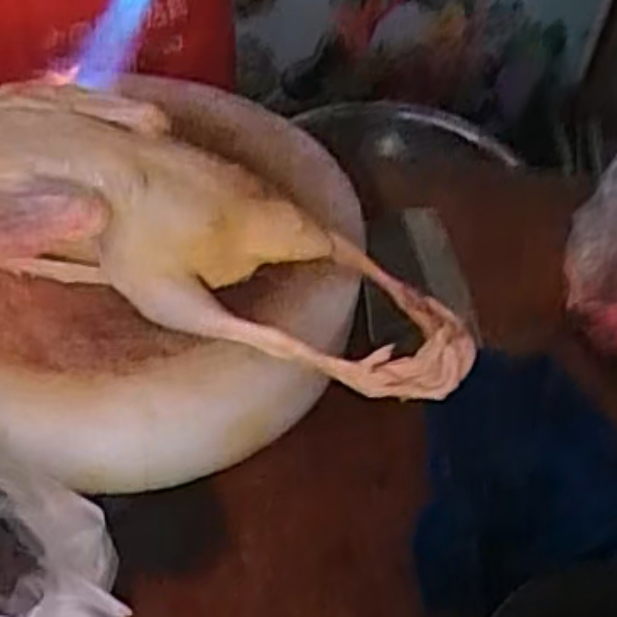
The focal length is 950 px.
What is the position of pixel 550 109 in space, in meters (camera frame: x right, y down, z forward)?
(0.398, -0.327, 1.628)

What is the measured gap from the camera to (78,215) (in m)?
0.653

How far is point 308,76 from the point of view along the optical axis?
5.273ft

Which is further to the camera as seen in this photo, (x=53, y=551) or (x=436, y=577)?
(x=436, y=577)

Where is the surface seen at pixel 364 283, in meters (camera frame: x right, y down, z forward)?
(0.042, -0.019, 0.738)

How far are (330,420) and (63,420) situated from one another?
206mm

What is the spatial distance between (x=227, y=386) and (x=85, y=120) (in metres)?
0.220

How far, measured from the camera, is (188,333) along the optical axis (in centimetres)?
68.7

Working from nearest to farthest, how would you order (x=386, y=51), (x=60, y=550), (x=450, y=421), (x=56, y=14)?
(x=60, y=550), (x=450, y=421), (x=56, y=14), (x=386, y=51)

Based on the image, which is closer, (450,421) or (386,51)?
(450,421)

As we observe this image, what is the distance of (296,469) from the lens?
0.713m

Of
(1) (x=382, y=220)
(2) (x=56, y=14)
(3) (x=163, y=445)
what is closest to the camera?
(3) (x=163, y=445)

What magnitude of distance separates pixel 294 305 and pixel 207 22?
0.586 meters

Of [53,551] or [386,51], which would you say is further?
[386,51]

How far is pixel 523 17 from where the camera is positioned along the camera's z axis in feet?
4.926

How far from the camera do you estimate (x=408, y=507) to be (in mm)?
695

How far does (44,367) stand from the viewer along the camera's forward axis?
66.2 centimetres

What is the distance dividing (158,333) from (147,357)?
0.078ft

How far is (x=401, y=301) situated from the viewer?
2.439 ft

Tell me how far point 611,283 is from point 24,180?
18.56 inches

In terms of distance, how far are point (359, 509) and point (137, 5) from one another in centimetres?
46.3

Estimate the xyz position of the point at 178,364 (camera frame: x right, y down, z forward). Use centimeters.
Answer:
(-9.2, 3.9, 66.8)

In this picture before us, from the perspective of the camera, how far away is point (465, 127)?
126.8 cm
